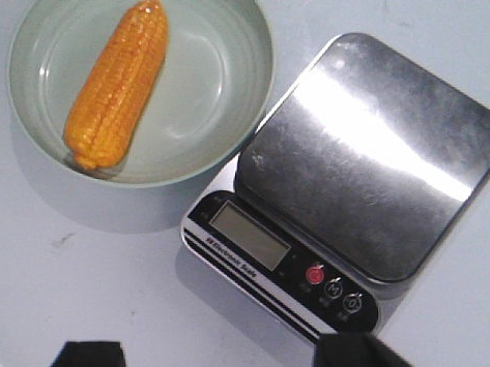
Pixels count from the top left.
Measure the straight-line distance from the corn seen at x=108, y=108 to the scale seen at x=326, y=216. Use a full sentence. The 3D distance between the corn seen at x=108, y=108 and the scale seen at x=326, y=216 comes to 6.4 inches.
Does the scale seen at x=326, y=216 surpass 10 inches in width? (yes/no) no
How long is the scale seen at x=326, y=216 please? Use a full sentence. Physically, the scale seen at x=326, y=216 is about 7.7 inches in length.
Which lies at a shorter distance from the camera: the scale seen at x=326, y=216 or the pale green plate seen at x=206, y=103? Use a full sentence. Of the two, the scale seen at x=326, y=216 and the pale green plate seen at x=206, y=103, the one nearest the camera is the scale.
